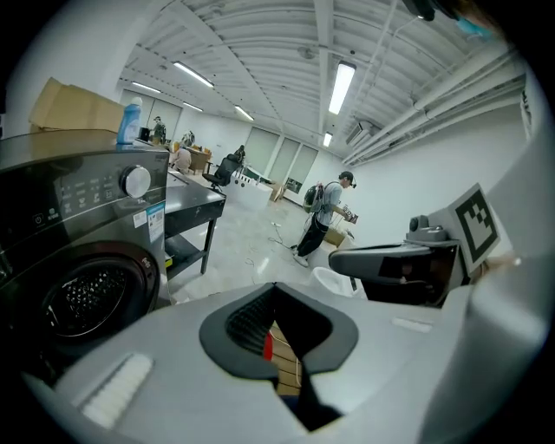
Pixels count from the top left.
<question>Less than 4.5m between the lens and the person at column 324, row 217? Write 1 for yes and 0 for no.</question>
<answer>1</answer>
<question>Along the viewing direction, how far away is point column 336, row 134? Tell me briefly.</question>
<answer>About 3.10m from the camera.</answer>
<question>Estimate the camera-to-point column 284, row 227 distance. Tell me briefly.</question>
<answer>About 3.07m.</answer>
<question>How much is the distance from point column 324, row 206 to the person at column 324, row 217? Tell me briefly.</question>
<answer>Roughly 0.15m.</answer>
